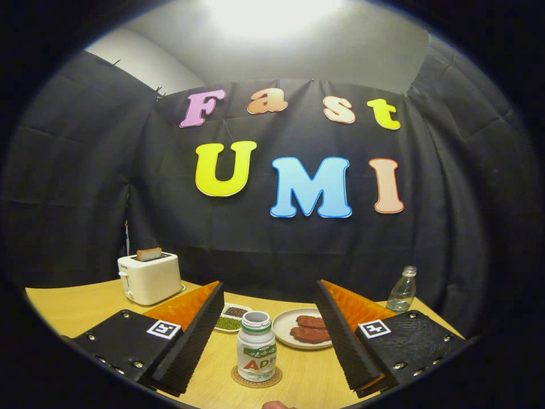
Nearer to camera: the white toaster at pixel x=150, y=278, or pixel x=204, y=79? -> I'd say the white toaster at pixel x=150, y=278.
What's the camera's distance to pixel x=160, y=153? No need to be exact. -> 0.94 metres or so.
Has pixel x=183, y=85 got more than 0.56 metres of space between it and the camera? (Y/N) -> Y
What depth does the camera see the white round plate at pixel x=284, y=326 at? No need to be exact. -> Looks like 0.36 metres.
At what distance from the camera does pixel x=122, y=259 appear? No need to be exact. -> Maybe 0.43 metres.
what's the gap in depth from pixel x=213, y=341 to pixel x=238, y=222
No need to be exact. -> Looks like 0.50 metres.
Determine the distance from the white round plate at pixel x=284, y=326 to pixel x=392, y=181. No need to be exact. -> 0.78 metres or so.
